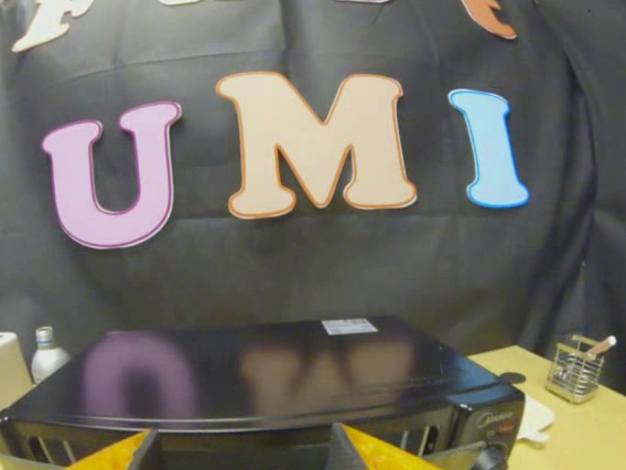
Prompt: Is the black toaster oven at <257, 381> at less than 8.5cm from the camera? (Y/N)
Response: N

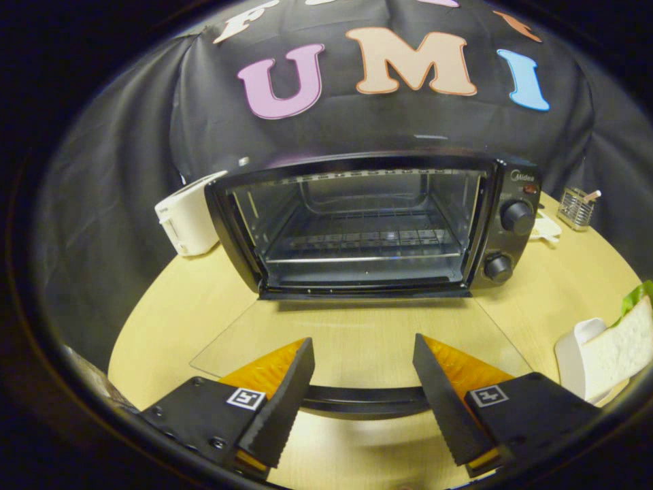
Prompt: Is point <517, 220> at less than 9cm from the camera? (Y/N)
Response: N

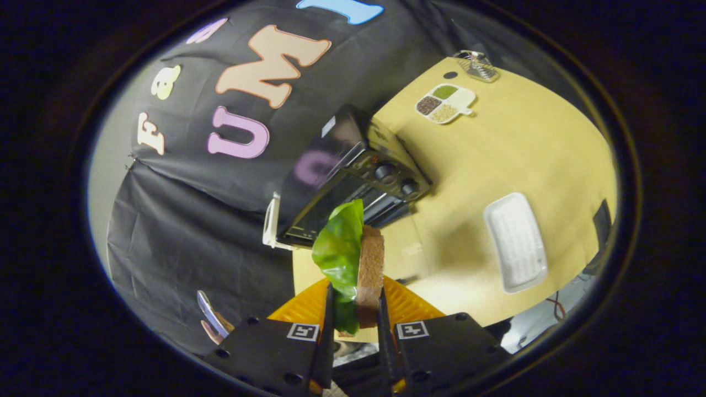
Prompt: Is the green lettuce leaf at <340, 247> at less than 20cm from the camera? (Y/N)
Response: Y

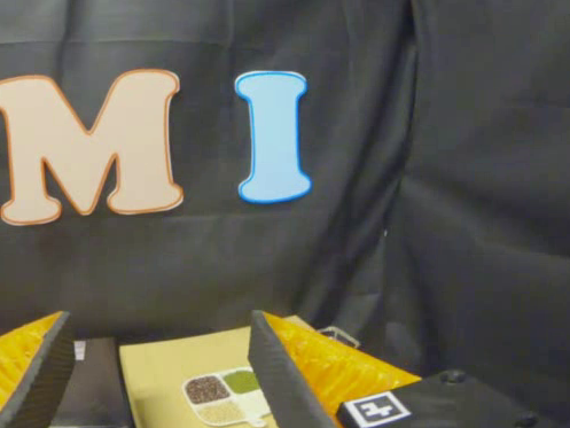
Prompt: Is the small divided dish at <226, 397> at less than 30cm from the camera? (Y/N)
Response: N

